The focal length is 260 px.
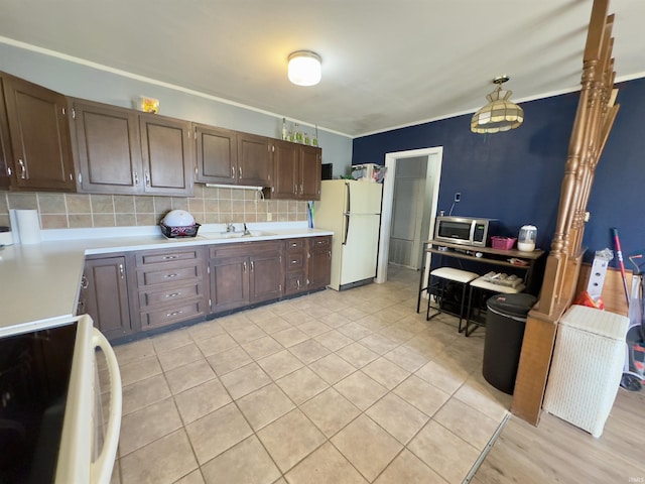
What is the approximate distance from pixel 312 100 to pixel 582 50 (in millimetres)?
2280

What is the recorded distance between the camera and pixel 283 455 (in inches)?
56.3

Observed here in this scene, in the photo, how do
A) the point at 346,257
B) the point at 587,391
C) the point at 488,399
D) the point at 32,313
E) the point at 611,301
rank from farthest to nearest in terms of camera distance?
the point at 346,257, the point at 611,301, the point at 488,399, the point at 587,391, the point at 32,313

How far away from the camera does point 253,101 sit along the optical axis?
3.08m

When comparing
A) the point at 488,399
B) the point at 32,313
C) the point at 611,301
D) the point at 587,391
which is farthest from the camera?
the point at 611,301

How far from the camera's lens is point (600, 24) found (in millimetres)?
1341

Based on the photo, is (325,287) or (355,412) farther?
(325,287)

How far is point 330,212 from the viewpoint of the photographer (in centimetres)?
388

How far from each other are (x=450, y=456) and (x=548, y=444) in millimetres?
639

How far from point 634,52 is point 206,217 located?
404 centimetres

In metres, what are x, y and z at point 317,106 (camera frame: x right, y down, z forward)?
(-0.06, -1.65, 3.16)

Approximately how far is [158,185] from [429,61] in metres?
2.67

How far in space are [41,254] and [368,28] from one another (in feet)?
9.14

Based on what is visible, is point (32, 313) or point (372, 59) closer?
point (32, 313)

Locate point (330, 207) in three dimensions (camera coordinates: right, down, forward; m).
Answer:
(0.11, -0.52, 3.87)

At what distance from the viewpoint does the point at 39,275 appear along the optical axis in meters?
1.42

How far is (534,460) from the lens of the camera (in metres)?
1.46

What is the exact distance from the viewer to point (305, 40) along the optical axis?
1.88 metres

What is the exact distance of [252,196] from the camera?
3.47 meters

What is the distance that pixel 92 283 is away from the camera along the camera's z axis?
7.03ft

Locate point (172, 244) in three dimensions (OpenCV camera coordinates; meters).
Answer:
(-1.42, 0.02, 2.47)

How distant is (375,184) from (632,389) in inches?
128

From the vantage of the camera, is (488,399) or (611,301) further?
(611,301)
